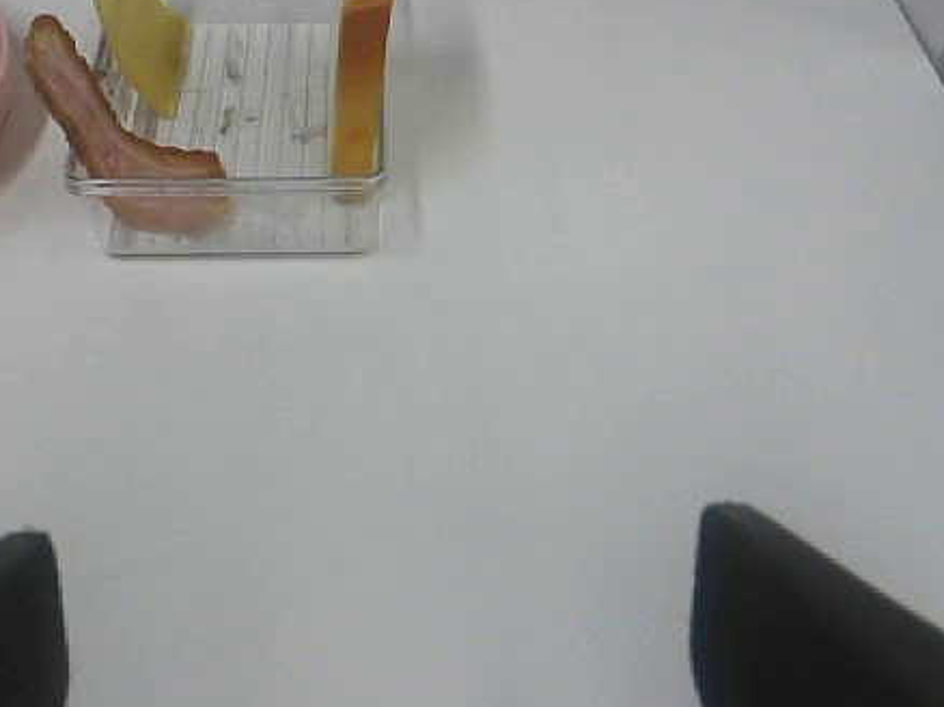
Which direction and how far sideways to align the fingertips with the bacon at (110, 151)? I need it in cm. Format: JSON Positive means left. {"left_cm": 9.8}
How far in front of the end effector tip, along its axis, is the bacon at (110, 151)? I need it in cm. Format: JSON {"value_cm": 34.6}
